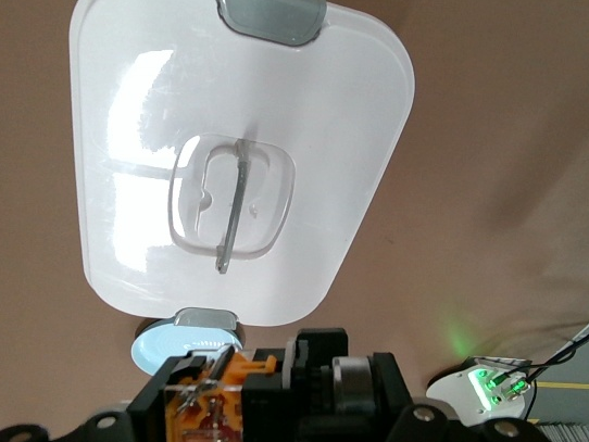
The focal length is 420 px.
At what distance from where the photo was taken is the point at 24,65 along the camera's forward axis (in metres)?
0.409

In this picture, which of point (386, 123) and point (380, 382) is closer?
point (380, 382)

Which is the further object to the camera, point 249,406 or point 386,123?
point 386,123

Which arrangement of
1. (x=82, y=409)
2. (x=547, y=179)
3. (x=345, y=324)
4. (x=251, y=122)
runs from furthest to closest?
(x=82, y=409)
(x=345, y=324)
(x=547, y=179)
(x=251, y=122)

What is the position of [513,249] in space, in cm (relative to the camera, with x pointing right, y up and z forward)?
(34.7, -4.5, 65.4)

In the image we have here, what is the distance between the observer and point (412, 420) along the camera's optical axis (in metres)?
0.108

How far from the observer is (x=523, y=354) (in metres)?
0.878

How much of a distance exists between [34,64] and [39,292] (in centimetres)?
34.5

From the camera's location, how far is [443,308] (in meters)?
0.740

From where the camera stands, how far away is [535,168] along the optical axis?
0.553 m

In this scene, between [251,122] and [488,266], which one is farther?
[488,266]

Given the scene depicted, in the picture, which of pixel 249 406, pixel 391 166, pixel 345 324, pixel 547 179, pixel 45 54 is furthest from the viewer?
pixel 345 324

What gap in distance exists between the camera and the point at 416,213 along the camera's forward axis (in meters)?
0.584

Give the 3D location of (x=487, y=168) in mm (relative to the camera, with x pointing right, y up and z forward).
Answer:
(255, 69, 545)

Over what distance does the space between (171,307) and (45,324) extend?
1.183 ft

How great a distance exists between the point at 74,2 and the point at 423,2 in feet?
1.074

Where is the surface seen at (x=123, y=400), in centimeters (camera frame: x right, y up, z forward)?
(-33.4, -35.1, 83.0)

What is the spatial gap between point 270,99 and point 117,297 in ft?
0.806

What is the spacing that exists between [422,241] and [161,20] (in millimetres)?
481

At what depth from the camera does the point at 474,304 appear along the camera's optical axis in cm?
73.9

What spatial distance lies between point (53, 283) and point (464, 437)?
0.630 m

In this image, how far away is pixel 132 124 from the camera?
29.6cm

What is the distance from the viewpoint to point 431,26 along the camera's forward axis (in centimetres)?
42.1
